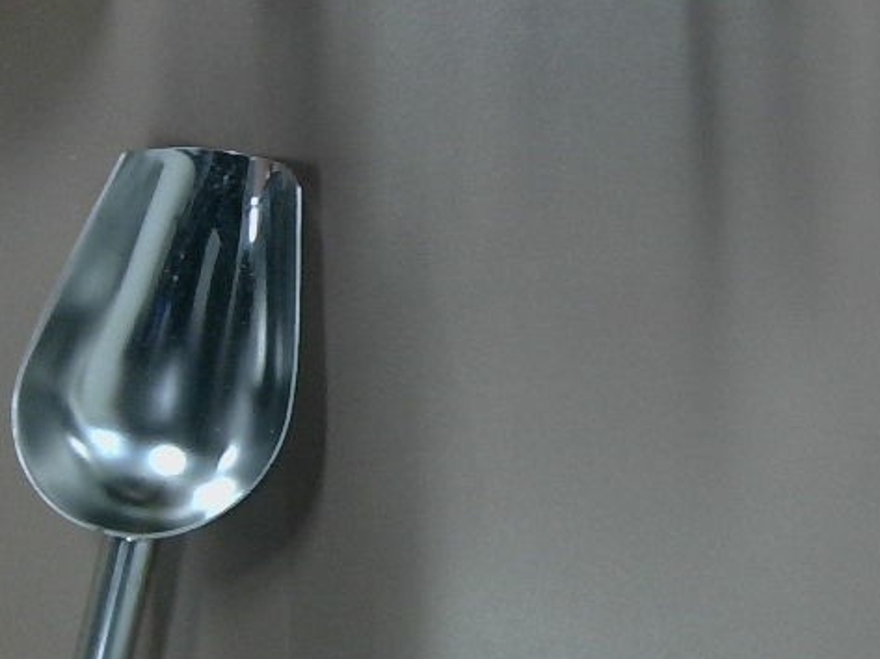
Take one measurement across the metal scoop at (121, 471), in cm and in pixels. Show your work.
True size ~ 7.7 cm
Edge pixels: (13, 426), (222, 513)
Size in pixels = sqrt((222 - 13)**2 + (513 - 426)**2) = 226 px
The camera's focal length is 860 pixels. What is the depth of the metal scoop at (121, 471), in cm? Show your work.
Distance = focal length * true size / size in pixels = 860 * 7.7 / 226 = 29.3 cm
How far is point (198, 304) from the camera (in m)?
0.309
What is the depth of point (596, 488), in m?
0.330
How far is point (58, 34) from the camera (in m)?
0.338
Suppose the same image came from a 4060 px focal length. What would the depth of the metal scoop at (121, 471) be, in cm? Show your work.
Distance = focal length * true size / size in pixels = 4060 * 7.7 / 226 = 138.3 cm
